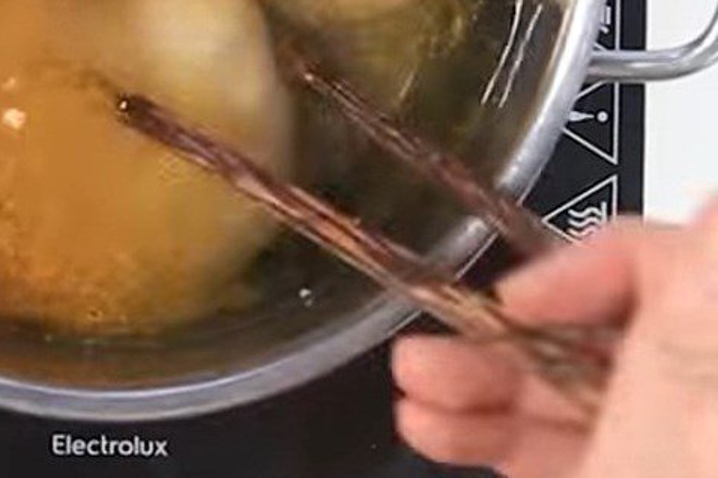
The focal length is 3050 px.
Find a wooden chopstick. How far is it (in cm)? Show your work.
Pixel: (383, 257)
Edges: (117, 99), (600, 388)
Apparent span = sqrt((600 - 117)^2 + (388 - 99)^2) = 563 px
Real span: about 12.6 cm
Depth = focal length * real span / apparent span = 3050 * 12.6 / 563 = 68.3 cm
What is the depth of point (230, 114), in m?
0.750
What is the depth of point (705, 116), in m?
0.782
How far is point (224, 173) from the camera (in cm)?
72.7
